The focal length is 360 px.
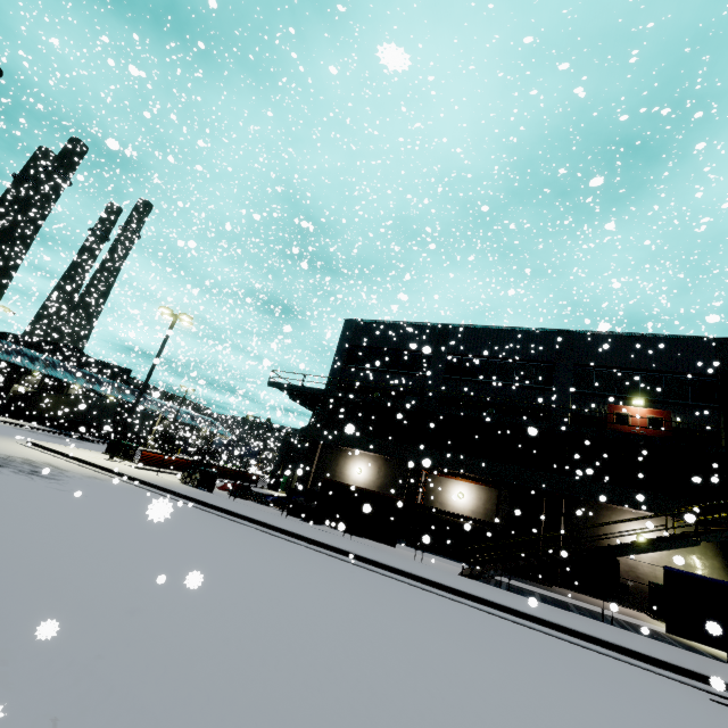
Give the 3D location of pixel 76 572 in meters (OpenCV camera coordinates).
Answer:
(-4.62, 3.36, 5.85)

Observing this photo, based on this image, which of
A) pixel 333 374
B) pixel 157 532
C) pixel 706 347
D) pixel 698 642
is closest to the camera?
pixel 157 532

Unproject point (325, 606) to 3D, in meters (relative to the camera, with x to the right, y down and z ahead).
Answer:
(-0.76, 4.86, 7.29)

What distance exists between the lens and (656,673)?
862cm

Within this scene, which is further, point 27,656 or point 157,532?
point 157,532

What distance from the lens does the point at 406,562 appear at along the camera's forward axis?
13.4 metres

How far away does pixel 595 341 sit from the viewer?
76.1ft

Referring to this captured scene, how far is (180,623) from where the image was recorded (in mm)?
5070

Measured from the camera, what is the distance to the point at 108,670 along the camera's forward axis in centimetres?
372

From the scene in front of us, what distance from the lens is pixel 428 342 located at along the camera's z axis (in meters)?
27.3

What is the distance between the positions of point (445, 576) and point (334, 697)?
9596mm

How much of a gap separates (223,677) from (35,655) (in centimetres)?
187

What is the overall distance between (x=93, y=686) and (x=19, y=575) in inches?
121

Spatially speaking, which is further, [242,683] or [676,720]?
[676,720]

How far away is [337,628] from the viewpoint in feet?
20.9

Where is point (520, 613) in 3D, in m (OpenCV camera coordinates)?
(4.40, 7.03, 10.25)

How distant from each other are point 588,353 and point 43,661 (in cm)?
2638

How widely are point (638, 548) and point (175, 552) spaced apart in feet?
48.1

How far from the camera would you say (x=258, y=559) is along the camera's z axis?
9570 mm

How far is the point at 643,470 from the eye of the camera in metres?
19.8

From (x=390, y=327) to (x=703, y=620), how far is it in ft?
73.8

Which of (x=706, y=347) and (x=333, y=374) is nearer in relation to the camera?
(x=706, y=347)

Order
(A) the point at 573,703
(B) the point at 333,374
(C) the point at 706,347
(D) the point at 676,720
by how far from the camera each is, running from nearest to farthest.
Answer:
(A) the point at 573,703
(D) the point at 676,720
(C) the point at 706,347
(B) the point at 333,374
